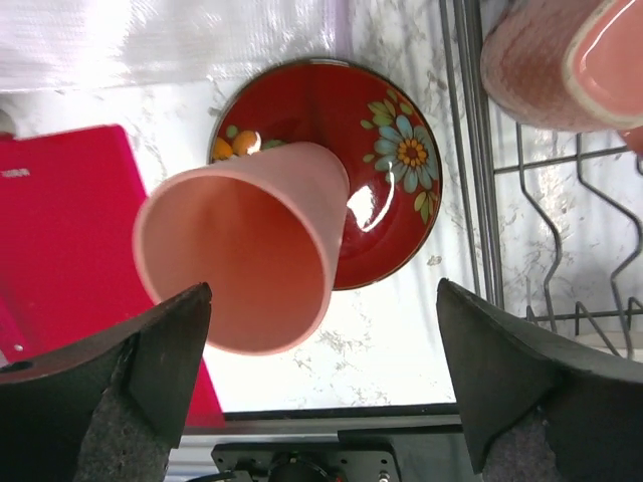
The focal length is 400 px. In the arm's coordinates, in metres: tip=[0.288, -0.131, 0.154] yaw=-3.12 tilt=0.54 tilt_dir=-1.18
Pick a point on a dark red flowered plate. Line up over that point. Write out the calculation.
Dark red flowered plate: at (392, 191)
Spot straight below the gripper: (327, 281)
Error right in the image ≈ 0.017 m
Error up in the image ≈ 0.007 m
Image right, in the arm's axes = (cos(yaw), sin(yaw)) = (cos(-3.12), sin(-3.12)) = (-1.000, -0.022)
Image up, in the arm's axes = (-sin(yaw), cos(yaw)) = (0.022, -1.000)
Move = error right × image right + error up × image up = 0.017 × (-1.000, -0.022) + 0.007 × (0.022, -1.000) = (-0.017, -0.007) m
Target = tip + move = (0.288, -0.131) + (-0.017, -0.007) = (0.271, -0.138) m
Length of the move = √((-0.017)² + (-0.007)²) = 0.018 m
Lined up before the move (within 0.02 m)? 0.018 < 0.02, so yes
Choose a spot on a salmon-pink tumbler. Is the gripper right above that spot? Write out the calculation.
Salmon-pink tumbler: at (241, 261)
Spot straight below the gripper: (327, 281)
Error right in the image ≈ -0.057 m
Error up in the image ≈ -0.017 m, ignoring height (the point only appears above the landing spot because of the viewpoint)
Image right, in the arm's axes = (cos(yaw), sin(yaw)) = (cos(-3.12), sin(-3.12)) = (-1.000, -0.022)
Image up, in the arm's axes = (-sin(yaw), cos(yaw)) = (0.022, -1.000)
Move = error right × image right + error up × image up = -0.057 × (-1.000, -0.022) + (-0.017) × (0.022, -1.000) = (0.057, 0.018) m
Target = tip + move = (0.288, -0.131) + (0.057, 0.018) = (0.345, -0.113) m
Length of the move = √(0.057² + 0.018²) = 0.060 m
Lined up (within 0.02 m)? 0.060 ≥ 0.02, so no
